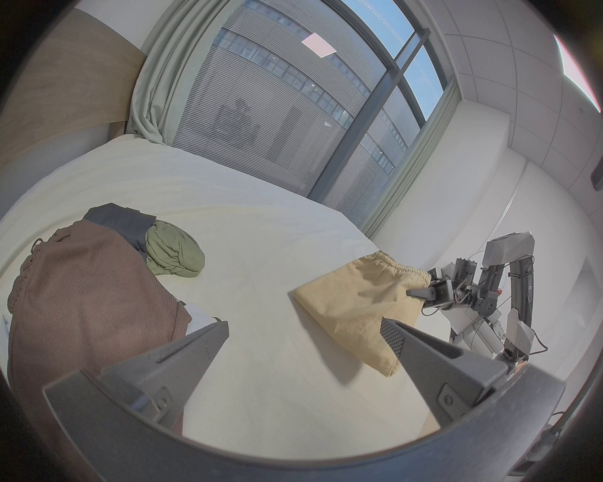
[INFO] the spot at [417, 110] depth value: 134 cm
[INFO] the spot at [196, 311] depth estimate: 22 cm
[INFO] the spot at [344, 151] range from camera: 136 cm
[INFO] closer to viewer the spot at [240, 157] vs the spot at [241, 347]: the spot at [241, 347]
[INFO] the spot at [292, 191] to the spot at [417, 110] dist: 184 cm
[INFO] nearer the camera, the spot at [308, 203] or the spot at [292, 191]: the spot at [308, 203]
